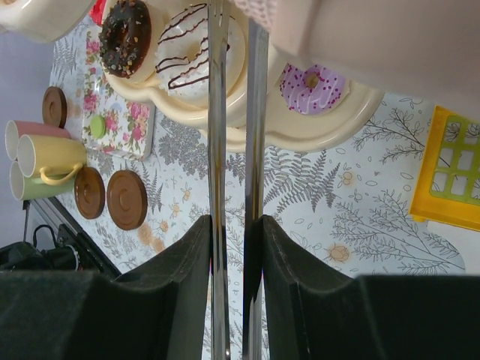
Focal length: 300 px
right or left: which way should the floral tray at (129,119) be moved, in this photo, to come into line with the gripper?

right

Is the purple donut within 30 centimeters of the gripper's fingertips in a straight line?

yes

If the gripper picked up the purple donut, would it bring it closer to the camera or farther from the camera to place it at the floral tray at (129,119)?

farther

